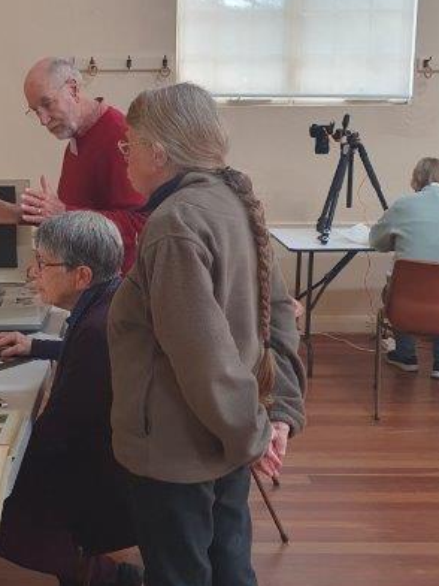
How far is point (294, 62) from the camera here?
4803 mm

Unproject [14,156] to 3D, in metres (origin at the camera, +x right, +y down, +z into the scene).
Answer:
(-1.22, -0.81, 4.69)

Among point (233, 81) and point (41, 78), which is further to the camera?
point (233, 81)

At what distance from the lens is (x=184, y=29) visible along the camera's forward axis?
4.69 metres

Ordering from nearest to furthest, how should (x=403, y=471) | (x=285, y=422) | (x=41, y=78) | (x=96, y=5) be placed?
(x=285, y=422) < (x=41, y=78) < (x=403, y=471) < (x=96, y=5)

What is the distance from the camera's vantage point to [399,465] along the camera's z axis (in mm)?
3387

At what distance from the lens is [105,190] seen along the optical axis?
264cm

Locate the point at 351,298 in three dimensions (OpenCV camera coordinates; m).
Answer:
(0.81, 0.03, 5.15)

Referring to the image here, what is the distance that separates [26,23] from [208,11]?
3.49ft

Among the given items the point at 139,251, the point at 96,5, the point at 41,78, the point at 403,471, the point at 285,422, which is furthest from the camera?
the point at 96,5

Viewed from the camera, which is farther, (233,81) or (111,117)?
(233,81)

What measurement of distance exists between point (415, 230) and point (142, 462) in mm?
2619

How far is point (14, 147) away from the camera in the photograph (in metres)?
4.68

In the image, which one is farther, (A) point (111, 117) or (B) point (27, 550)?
(A) point (111, 117)

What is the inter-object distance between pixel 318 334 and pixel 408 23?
193cm

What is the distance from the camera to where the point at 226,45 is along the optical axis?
4735mm

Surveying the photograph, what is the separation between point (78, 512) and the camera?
1980 mm

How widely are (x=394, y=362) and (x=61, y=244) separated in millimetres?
3060

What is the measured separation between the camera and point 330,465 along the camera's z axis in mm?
3355

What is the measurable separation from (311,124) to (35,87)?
2.54 metres

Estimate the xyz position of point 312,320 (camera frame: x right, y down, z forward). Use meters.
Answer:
(0.57, 0.17, 5.14)

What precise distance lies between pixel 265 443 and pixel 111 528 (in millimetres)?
591

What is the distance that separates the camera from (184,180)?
1512 mm
